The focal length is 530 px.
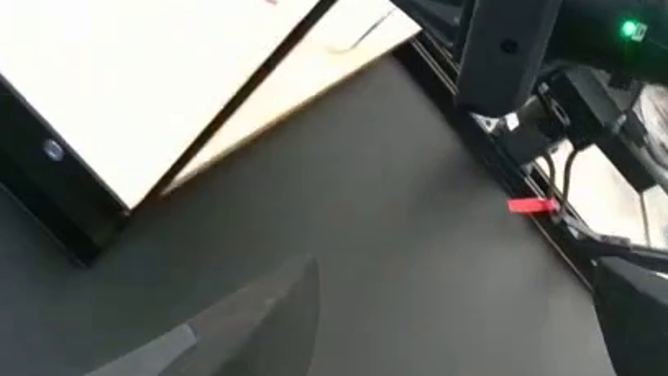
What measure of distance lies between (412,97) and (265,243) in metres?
0.277

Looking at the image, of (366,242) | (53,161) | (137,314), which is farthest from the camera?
(366,242)

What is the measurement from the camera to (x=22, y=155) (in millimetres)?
223

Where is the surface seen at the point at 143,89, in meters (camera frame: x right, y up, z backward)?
(-0.083, 0.043, -0.248)

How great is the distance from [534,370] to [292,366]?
1.253ft

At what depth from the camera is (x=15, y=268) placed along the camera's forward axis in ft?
0.731

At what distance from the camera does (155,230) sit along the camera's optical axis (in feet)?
0.882

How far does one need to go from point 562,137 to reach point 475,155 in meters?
0.095

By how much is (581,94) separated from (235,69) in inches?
13.62

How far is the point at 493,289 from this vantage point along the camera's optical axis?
1.425 feet

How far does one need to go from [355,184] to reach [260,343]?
31.5 cm

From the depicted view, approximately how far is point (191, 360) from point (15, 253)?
0.191 metres

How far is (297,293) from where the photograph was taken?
0.299ft

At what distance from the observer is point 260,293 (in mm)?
88

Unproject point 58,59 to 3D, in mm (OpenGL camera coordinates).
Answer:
(-108, 51, -228)

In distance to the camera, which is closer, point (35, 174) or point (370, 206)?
point (35, 174)

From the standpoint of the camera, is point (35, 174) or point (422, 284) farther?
point (422, 284)

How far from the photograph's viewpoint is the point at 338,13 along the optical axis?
41.4 cm

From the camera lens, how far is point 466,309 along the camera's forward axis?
1.299 ft

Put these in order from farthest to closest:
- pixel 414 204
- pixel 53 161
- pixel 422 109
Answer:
pixel 422 109, pixel 414 204, pixel 53 161

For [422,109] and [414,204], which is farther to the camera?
[422,109]

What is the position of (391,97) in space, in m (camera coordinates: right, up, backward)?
(0.055, 0.085, -0.497)

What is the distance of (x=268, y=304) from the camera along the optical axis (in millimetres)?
82
